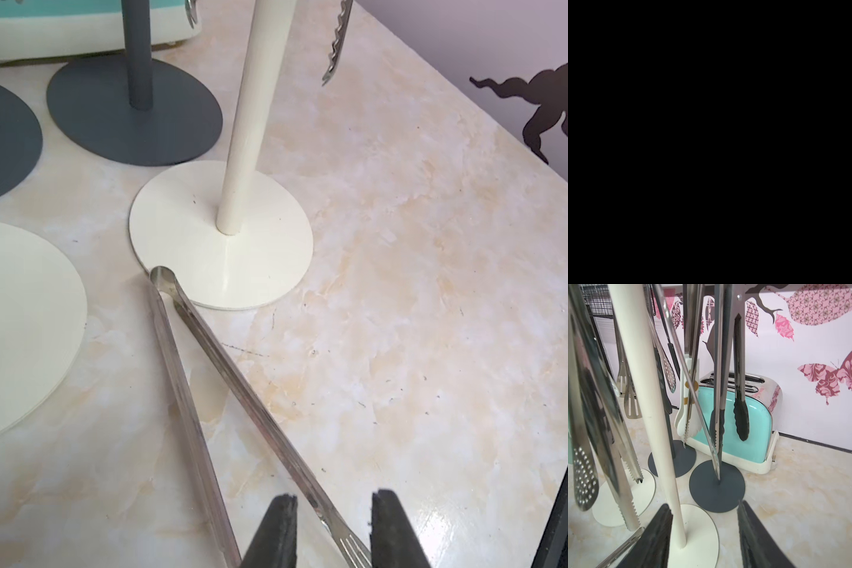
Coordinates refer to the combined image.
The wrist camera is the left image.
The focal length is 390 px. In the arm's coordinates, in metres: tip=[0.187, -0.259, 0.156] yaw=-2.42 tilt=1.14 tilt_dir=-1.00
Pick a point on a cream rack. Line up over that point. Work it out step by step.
Cream rack: pixel (244, 107)
Going straight down, the gripper lands at: (243, 565)
Offset right in the image ≈ -0.043 m
Offset up in the image ≈ 0.203 m
Image right, in the arm's axes = (cos(yaw), sin(yaw)) = (cos(-2.42), sin(-2.42)) = (-0.751, -0.661)
Image up, in the arm's axes = (-sin(yaw), cos(yaw)) = (0.661, -0.751)
Move = offset right × image right + offset up × image up = -0.043 × (-0.751, -0.661) + 0.203 × (0.661, -0.751) = (0.166, -0.124) m
Target = tip + move = (0.187, -0.259) + (0.166, -0.124) = (0.353, -0.383) m
Length of the move = √(0.166² + (-0.124)²) = 0.207 m
Lined up before the move (within 0.02 m)? 0.207 ≥ 0.02, so no
